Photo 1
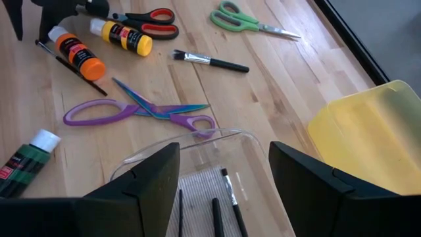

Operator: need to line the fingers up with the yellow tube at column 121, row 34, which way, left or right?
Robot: Left.
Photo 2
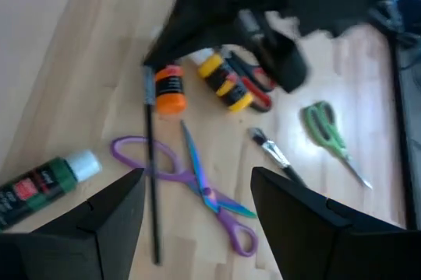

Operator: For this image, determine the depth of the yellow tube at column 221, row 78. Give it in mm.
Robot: Roughly 315 millimeters.
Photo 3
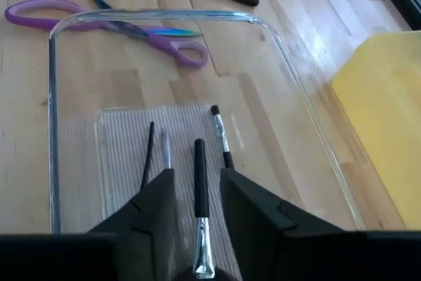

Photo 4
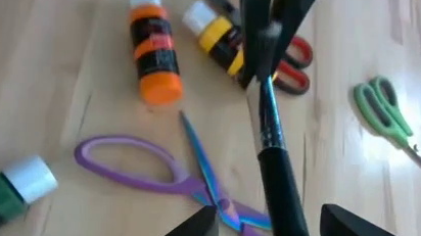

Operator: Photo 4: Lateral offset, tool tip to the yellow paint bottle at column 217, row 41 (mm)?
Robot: Left 38 millimeters.
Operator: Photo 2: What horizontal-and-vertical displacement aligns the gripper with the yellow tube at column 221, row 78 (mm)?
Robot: Right 38 millimeters, then up 15 millimeters.
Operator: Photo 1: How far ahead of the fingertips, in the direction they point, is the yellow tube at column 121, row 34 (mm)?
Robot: Roughly 273 millimeters.
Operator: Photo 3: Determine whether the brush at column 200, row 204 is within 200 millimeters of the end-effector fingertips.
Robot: Yes.
